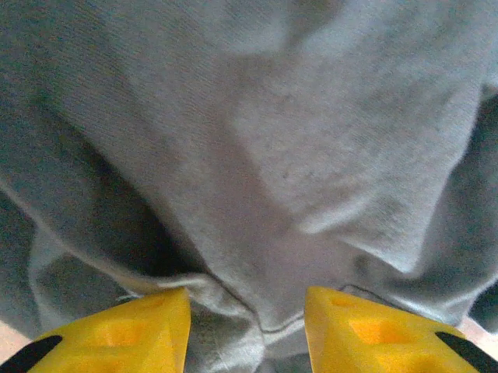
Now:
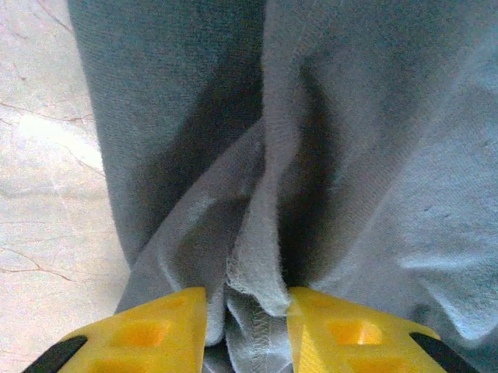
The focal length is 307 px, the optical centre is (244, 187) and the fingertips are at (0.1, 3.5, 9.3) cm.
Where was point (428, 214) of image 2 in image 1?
[292, 180]
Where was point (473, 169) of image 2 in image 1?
[297, 124]
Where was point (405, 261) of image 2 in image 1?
[304, 229]
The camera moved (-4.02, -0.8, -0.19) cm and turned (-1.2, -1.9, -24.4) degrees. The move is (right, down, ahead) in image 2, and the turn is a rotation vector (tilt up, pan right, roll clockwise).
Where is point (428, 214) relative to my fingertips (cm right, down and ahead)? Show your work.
Same point in image 1: (292, 180)
Lens distortion: small
Corrected for the turn = (292, 180) rotated by (1.2, 1.9, 24.4) degrees = (302, 196)
Shift in x = 302 - 428 = -126 px
Pixels from centre = 302 - 244 = 58 px
Depth = (focal length * move right - pixels from centre * move ahead) / shift = (307 * (-4.02) - 58 * (-0.19)) / (-126) = (-1234.14 - (-11.02)) / (-126) = -1223.12 / (-126) = 9.7 cm
Right of the camera = (x - centre x) * depth / focal length = (428 - 244) * 9.7 / 307 = 5.8 cm
Down from the camera = (y - centre y) * depth / focal length = (214 - 187) * 9.7 / 307 = 0.9 cm
Offset = (right, down, depth) - fingertips = (5.8, 0.9, 9.7) - (0.1, 3.5, 9.3) = (5.7, -2.6, 0.4) cm
Is that point where the fingertips would close? no
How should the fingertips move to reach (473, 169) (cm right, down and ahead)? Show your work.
Same point in image 1: (297, 124)
Lens distortion: small
Corrected for the turn = (297, 124) rotated by (1.2, 1.9, 24.4) degrees = (330, 147)
Shift in x = 330 - 473 = -143 px
Pixels from centre = 330 - 244 = 86 px
Depth = (focal length * move right - pixels from centre * move ahead) / shift = (307 * (-4.02) - 86 * (-0.19)) / (-143) = (-1234.14 - (-16.34)) / (-143) = -1217.8 / (-143) = 8.5 cm
Right of the camera = (x - centre x) * depth / focal length = (473 - 244) * 8.5 / 307 = 6.3 cm
Down from the camera = (y - centre y) * depth / focal length = (169 - 187) * 8.5 / 307 = -0.5 cm
Offset = (right, down, depth) - fingertips = (6.3, -0.5, 8.5) - (0.1, 3.5, 9.3) = (6.2, -4.0, -0.8) cm
Is that point where the fingertips would close? no
